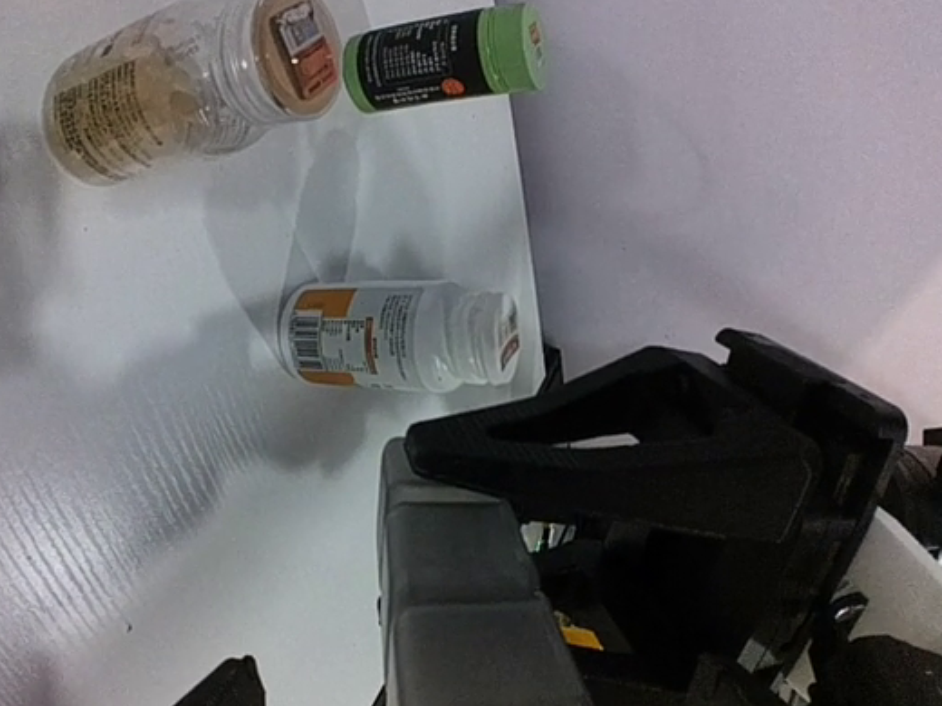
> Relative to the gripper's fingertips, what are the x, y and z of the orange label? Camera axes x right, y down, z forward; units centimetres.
(-2.6, -6.6, 16.7)
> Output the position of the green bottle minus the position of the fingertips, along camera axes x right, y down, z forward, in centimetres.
(-0.9, -21.0, 20.3)
